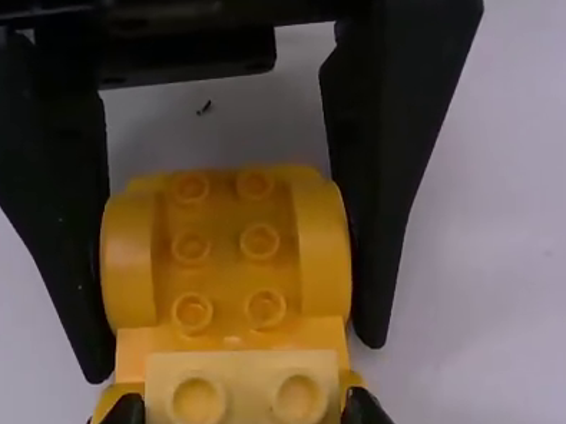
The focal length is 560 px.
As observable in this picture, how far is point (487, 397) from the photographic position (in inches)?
5.36

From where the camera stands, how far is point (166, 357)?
0.298ft

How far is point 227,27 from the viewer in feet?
0.394

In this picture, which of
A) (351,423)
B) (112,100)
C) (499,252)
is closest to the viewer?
(351,423)

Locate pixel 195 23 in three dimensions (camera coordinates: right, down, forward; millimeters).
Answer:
(-17, -36, 107)

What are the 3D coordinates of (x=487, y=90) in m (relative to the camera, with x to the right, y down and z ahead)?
(0.064, -0.038, 0.181)

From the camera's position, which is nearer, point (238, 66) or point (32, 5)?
point (32, 5)

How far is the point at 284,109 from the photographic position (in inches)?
7.10

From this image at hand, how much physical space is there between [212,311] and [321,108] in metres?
0.094

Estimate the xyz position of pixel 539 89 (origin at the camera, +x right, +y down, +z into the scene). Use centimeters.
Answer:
(8.0, -3.8, 18.1)

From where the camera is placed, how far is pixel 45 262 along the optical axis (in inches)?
4.31

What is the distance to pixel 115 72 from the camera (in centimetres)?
12.7

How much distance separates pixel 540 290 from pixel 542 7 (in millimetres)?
105

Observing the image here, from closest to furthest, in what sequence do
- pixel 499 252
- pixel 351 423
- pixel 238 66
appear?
pixel 351 423, pixel 238 66, pixel 499 252

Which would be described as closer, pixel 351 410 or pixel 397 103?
pixel 351 410

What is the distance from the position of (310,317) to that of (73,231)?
0.162ft

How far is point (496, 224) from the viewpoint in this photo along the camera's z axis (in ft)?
0.520

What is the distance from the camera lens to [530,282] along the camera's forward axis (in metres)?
0.150

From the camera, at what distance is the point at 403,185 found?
0.114 meters

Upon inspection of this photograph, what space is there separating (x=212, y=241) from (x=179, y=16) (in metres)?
0.043

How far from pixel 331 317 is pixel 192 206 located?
35 millimetres

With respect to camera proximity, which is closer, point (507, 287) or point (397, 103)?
point (397, 103)

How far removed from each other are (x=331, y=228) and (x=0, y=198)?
0.063 meters
